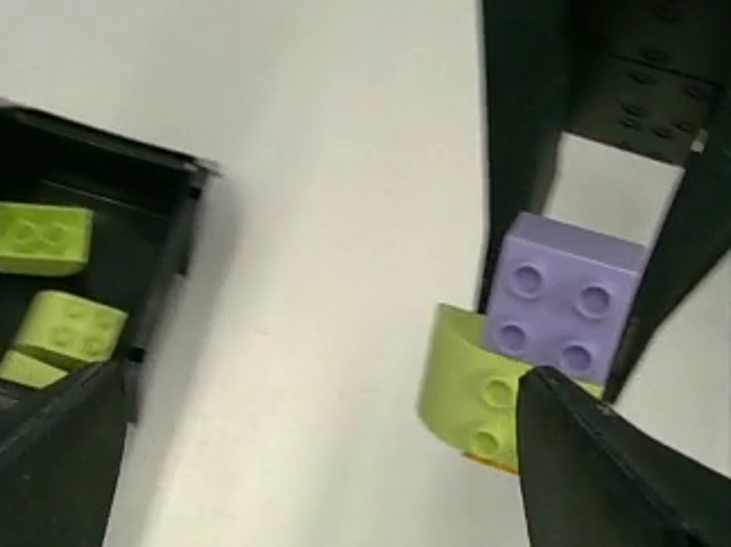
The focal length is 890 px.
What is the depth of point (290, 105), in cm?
56.5
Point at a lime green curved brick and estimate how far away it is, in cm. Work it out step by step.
Position in the image: (35, 240)
Edge pixels: (35, 275), (40, 207)
Size in the image = sqrt((40 - 35)^2 + (275 - 207)^2) = 68 px
Actual size ≈ 3.6 cm
Depth = focal length * actual size / size in the image = 890 * 3.6 / 68 = 47.1 cm
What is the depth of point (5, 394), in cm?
35.9
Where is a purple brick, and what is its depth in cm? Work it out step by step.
Position in the image: (564, 285)
Edge pixels: (495, 276), (625, 317)
Size in the image = sqrt((625 - 495)^2 + (317 - 276)^2) = 136 px
Actual size ≈ 3.1 cm
Depth = focal length * actual size / size in the image = 890 * 3.1 / 136 = 20.3 cm
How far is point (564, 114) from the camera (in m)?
0.23
